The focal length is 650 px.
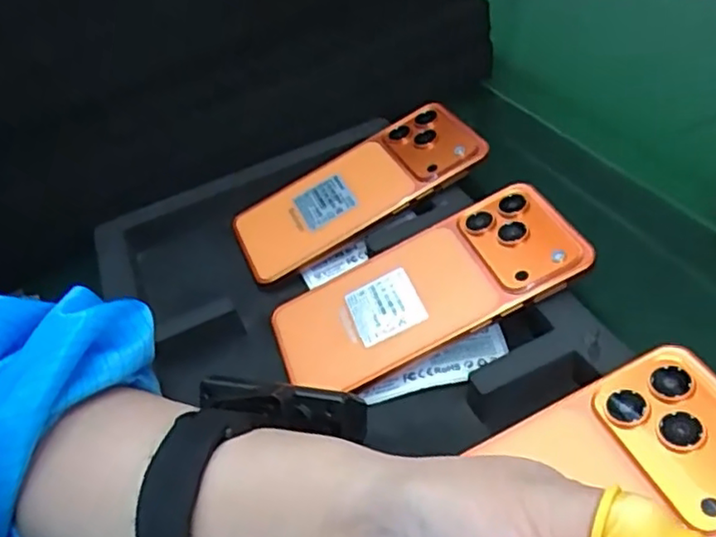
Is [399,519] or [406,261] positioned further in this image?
[406,261]

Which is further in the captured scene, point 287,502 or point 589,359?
point 589,359

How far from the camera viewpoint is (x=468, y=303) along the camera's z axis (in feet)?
1.069

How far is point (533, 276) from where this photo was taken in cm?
32.4

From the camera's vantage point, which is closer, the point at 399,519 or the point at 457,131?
the point at 399,519

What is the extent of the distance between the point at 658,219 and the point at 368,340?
8.10 inches

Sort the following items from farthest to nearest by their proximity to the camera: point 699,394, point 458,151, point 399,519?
1. point 458,151
2. point 699,394
3. point 399,519

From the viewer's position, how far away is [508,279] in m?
0.330

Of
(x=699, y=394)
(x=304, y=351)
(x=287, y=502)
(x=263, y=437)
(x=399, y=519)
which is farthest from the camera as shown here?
(x=304, y=351)

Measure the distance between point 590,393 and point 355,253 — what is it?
0.177 m

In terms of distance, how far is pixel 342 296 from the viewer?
360 mm

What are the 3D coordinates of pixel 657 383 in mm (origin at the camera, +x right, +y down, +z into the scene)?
(122, 47, 266)

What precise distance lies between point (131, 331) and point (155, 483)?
0.078 m

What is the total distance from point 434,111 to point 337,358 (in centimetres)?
19.1

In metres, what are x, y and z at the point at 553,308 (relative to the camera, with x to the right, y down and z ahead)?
(0.097, 0.020, 0.321)

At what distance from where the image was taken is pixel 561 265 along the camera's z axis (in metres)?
0.321

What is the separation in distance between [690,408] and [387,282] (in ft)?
0.523

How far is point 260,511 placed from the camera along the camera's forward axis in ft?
0.664

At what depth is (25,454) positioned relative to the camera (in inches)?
9.07

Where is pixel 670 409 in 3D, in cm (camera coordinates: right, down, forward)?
(12.3, 5.6, 25.6)

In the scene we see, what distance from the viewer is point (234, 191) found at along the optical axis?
45.1 cm

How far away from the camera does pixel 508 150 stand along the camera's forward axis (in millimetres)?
479

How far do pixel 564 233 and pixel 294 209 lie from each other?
0.177 metres
